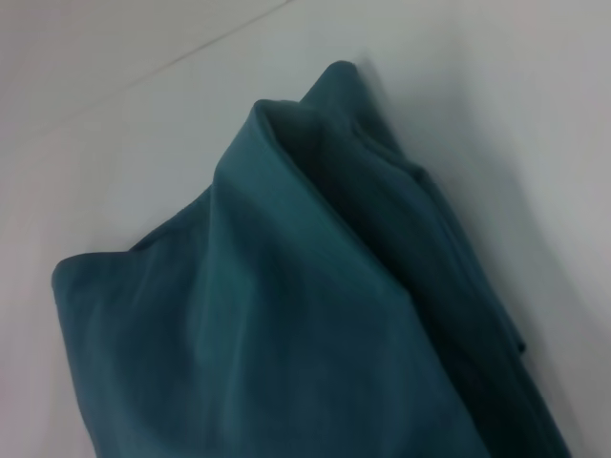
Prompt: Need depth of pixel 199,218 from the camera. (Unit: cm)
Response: 36.3 centimeters.

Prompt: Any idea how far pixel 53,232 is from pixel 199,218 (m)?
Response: 0.185 meters.

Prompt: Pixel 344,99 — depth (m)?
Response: 0.305 meters.

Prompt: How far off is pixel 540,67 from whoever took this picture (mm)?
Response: 259 millimeters.

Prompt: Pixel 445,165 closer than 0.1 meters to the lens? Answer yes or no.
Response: No.

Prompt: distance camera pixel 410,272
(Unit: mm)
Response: 251 millimeters.

